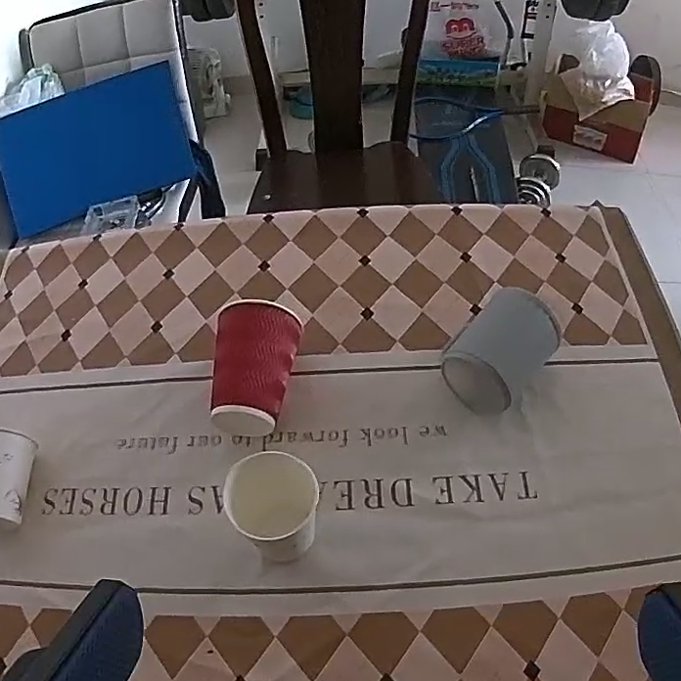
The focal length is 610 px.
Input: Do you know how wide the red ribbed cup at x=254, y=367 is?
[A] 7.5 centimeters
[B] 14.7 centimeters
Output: [A] 7.5 centimeters
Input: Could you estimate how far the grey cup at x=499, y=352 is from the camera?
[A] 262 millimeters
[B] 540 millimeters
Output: [B] 540 millimeters
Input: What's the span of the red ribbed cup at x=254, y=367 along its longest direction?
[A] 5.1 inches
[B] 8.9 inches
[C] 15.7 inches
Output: [A] 5.1 inches
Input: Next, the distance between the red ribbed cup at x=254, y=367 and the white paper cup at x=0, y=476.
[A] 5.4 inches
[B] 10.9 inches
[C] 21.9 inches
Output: [B] 10.9 inches
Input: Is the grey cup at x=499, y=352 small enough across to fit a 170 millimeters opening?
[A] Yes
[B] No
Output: [A] Yes
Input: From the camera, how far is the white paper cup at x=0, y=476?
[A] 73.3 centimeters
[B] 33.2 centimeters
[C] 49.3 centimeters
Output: [C] 49.3 centimeters
